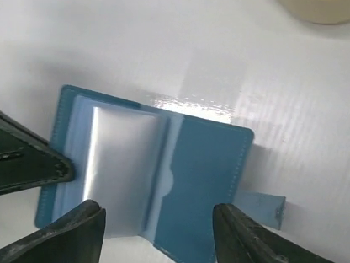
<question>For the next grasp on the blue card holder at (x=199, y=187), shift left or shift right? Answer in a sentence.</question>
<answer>I'm going with right.</answer>
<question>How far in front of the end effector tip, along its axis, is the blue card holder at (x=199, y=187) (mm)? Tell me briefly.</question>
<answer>55 mm from the fingertips.</answer>
